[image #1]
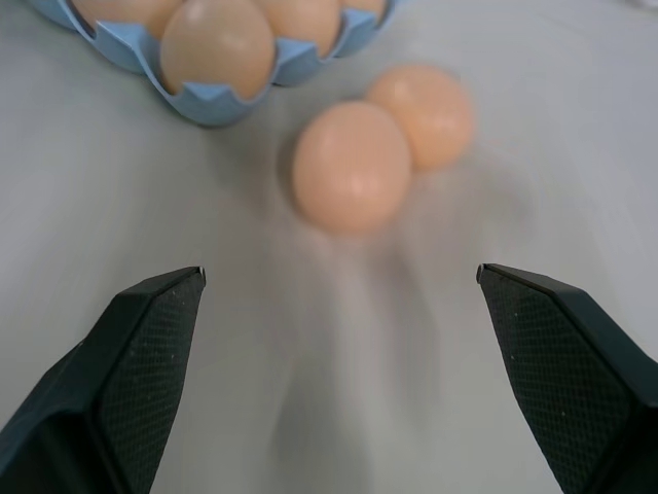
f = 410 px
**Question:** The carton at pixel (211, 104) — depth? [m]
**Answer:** 0.15m

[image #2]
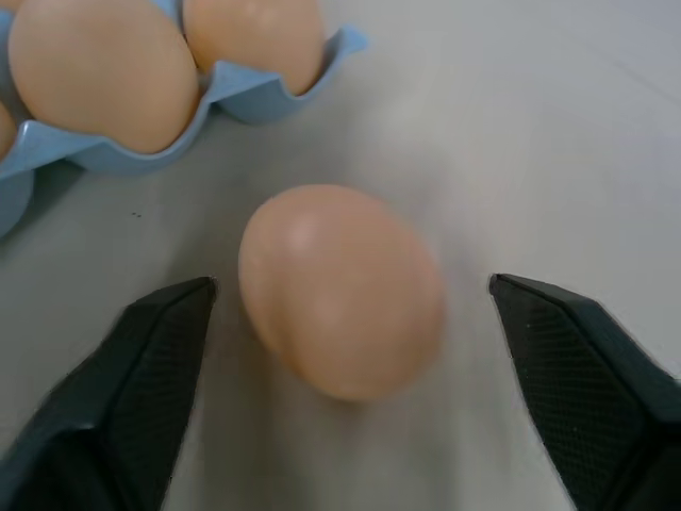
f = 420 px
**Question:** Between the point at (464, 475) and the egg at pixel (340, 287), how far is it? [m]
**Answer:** 0.05m

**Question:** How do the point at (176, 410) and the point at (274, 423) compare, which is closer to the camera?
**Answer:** The point at (176, 410)

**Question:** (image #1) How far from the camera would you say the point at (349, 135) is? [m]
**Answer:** 0.14m

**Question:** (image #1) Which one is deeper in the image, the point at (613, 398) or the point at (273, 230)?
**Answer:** The point at (273, 230)

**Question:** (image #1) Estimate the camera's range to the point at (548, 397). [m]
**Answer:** 0.07m

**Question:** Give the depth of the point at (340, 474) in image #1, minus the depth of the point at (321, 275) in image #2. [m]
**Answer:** 0.03m

